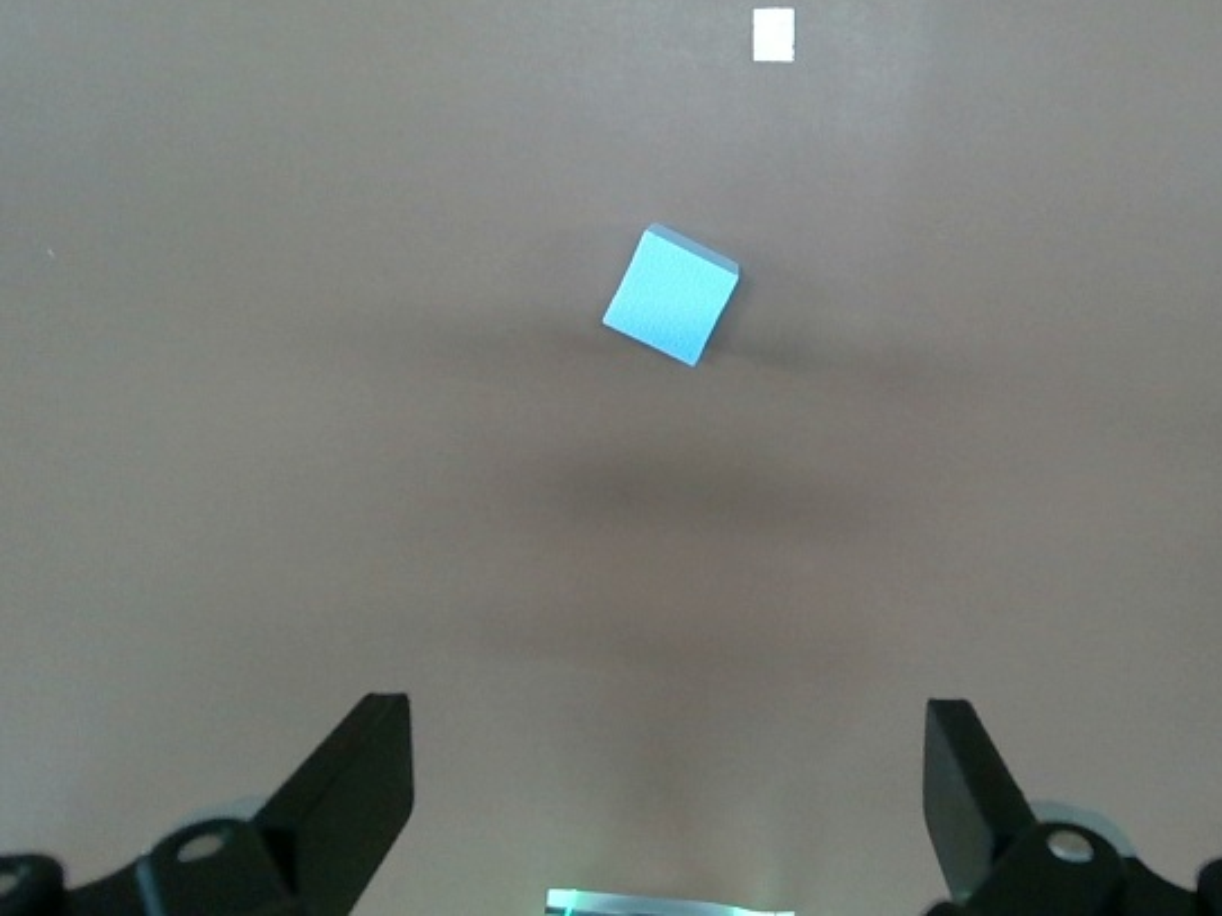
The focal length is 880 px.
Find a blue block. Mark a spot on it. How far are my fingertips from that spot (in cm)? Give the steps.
Where the fingertips would meet: pixel (672, 715), depth ~ 16.4 cm
Blue block: pixel (678, 284), depth ~ 50.8 cm
Ahead = object depth - fingertip depth = 50.8 - 16.4 = 34.4 cm
Right of the fingertips ~ -1.8 cm
Down from the fingertips ~ -12.1 cm
Distance = sqrt(ahead**2 + right**2 + down**2) = sqrt(34.4**2 + (-1.8)**2 + (-12.1)**2) = 36.5 cm
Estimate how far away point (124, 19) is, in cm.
51.2
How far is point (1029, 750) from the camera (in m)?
0.639
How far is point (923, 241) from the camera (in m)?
0.547
